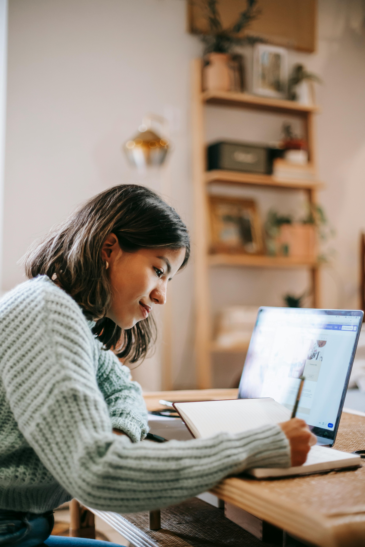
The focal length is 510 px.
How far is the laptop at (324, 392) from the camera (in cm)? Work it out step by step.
Edges: (348, 309), (317, 443)
Physical span: about 27.1 cm
Span in the image = sqrt((348 - 317)^2 + (443 - 309)^2) = 138 px
Depth = focal length * physical span / span in the image = 510 * 27.1 / 138 = 100.2 cm
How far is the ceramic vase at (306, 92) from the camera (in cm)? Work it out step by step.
Edges: (305, 79), (305, 105)
Physical span: about 16.2 cm
Span in the image = 105 - 79 = 26 px
Depth = focal length * physical span / span in the image = 510 * 16.2 / 26 = 317.8 cm
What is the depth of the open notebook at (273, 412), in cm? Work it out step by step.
Edges: (174, 403), (360, 463)
Physical span: about 31.0 cm
Span in the image = sqrt((360 - 174)^2 + (463 - 403)^2) = 195 px
Depth = focal length * physical span / span in the image = 510 * 31.0 / 195 = 81.1 cm
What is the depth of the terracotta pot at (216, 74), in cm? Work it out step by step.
Edges: (216, 52), (216, 90)
Physical span: about 21.9 cm
Span in the image = 90 - 52 = 38 px
Depth = focal length * physical span / span in the image = 510 * 21.9 / 38 = 293.9 cm
